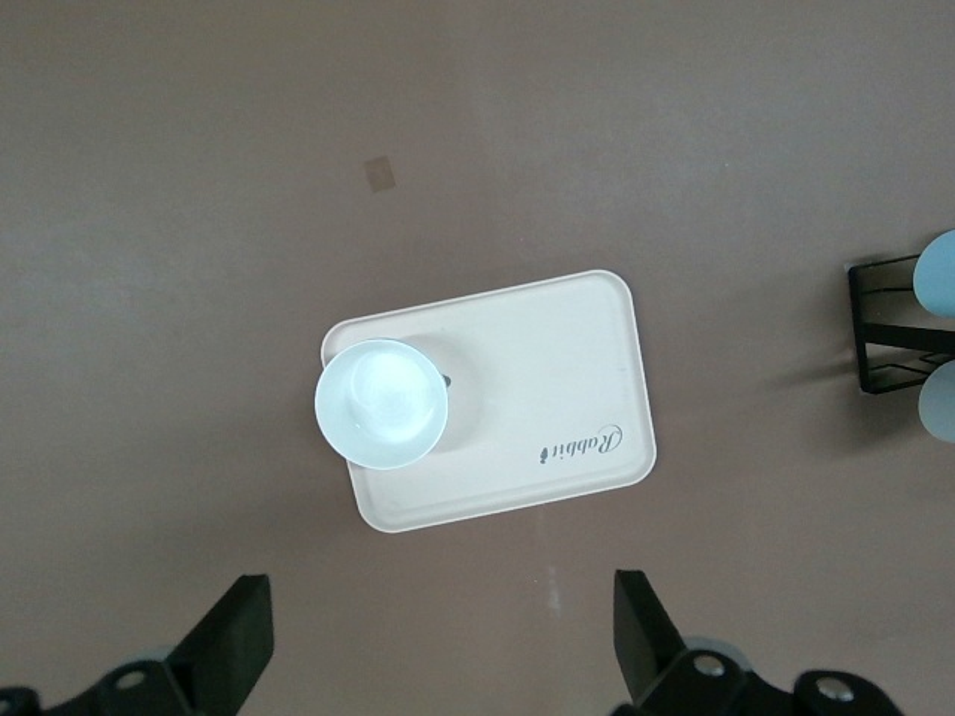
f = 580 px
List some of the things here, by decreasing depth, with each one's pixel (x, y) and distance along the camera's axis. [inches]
- white rectangular tray: [549, 402], 22.7 in
- black metal rack: [879, 293], 22.3 in
- white cup: [381, 403], 22.0 in

